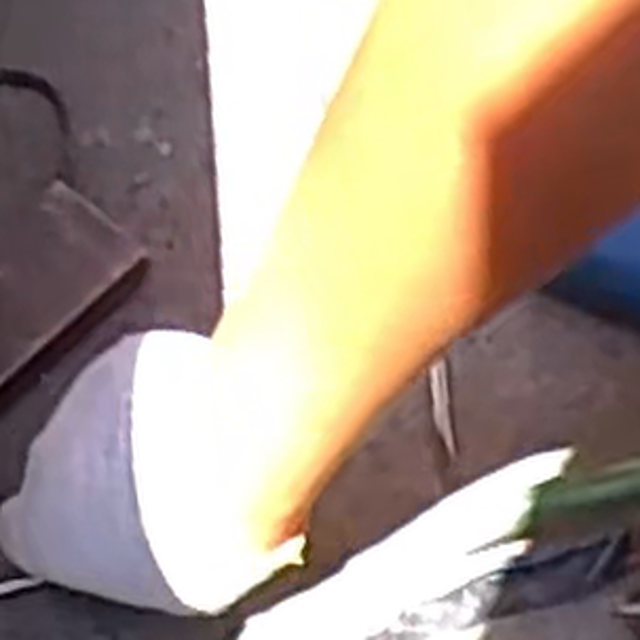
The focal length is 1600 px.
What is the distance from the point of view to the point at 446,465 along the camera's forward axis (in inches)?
25.48

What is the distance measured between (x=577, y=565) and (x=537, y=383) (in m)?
0.085

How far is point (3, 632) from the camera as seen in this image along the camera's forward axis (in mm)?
614

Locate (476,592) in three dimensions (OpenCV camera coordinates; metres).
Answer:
(0.057, 0.101, 0.610)

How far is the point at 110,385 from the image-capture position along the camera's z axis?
1.796 feet

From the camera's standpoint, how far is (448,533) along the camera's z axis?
62.9cm

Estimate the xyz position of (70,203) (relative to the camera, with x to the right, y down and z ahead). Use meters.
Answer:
(-0.108, -0.050, 0.687)

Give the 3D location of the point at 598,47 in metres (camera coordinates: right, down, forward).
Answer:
(0.056, -0.055, 0.326)

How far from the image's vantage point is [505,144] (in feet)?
1.155

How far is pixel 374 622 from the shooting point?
0.608 m

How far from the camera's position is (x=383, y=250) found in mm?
421

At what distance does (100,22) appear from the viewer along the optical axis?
0.833m

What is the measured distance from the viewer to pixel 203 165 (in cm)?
75.9
